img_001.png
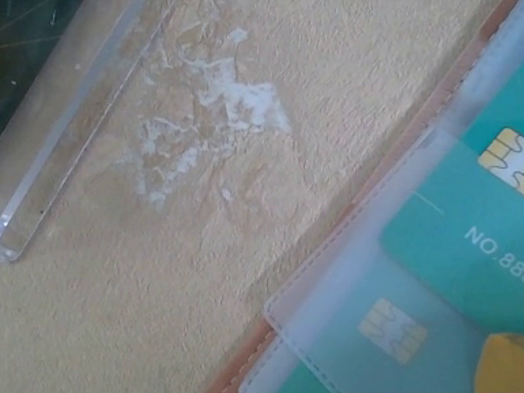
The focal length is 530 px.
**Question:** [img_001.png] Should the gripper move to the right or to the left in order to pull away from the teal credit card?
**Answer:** left

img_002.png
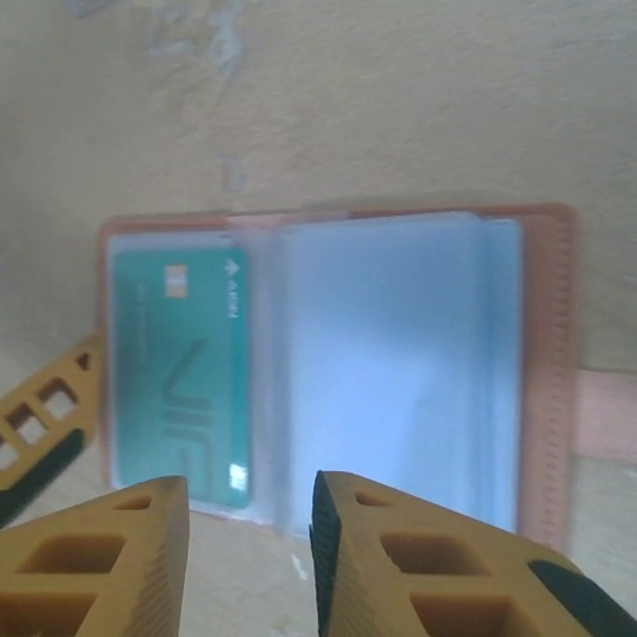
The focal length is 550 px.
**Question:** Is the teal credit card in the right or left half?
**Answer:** left

